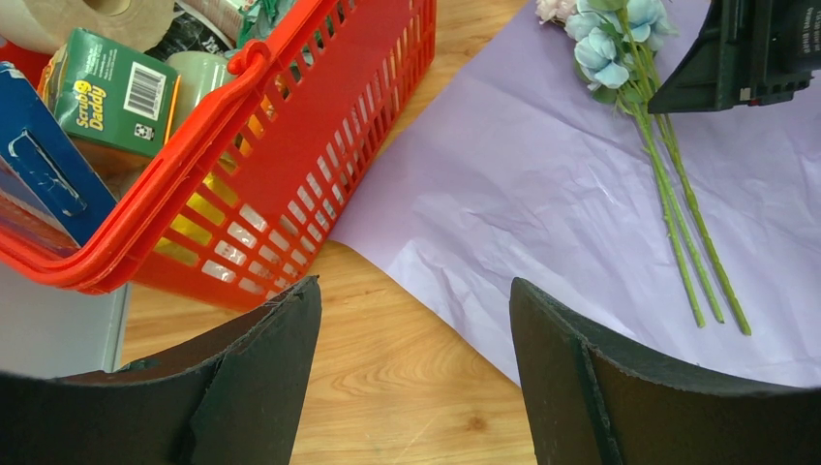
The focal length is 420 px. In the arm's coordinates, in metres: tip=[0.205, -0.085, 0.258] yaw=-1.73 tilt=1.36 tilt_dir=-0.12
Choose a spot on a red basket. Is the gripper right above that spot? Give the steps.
Red basket: pixel (252, 208)
Going straight down, the gripper lands at: (456, 383)
Gap right in the image ≈ -0.132 m
Gap up in the image ≈ 0.099 m
Image right, in the arm's axes = (cos(yaw), sin(yaw)) = (cos(-1.73), sin(-1.73)) = (-0.159, -0.987)
Image up, in the arm's axes = (-sin(yaw), cos(yaw)) = (0.987, -0.159)
Move = gap right × image right + gap up × image up = -0.132 × (-0.159, -0.987) + 0.099 × (0.987, -0.159) = (0.119, 0.115) m
New position = tip + move = (0.205, -0.085) + (0.119, 0.115) = (0.324, 0.030) m
Distance to move = √(0.119² + 0.115²) = 0.165 m
Lined up (within 0.02 m)? 0.165 ≥ 0.02, so no
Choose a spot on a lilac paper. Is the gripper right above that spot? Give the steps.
Lilac paper: pixel (505, 194)
Going straight down, the gripper lands at: (456, 383)
Gap right in the image ≈ 0.058 m
Gap up in the image ≈ 0.187 m
Image right, in the arm's axes = (cos(yaw), sin(yaw)) = (cos(-1.73), sin(-1.73)) = (-0.159, -0.987)
Image up, in the arm's axes = (-sin(yaw), cos(yaw)) = (0.987, -0.159)
Move = gap right × image right + gap up × image up = 0.058 × (-0.159, -0.987) + 0.187 × (0.987, -0.159) = (0.175, -0.087) m
New position = tip + move = (0.205, -0.085) + (0.175, -0.087) = (0.380, -0.172) m
Distance to move = √(0.175² + (-0.087)²) = 0.195 m
Lined up (within 0.02 m)? 0.195 ≥ 0.02, so no
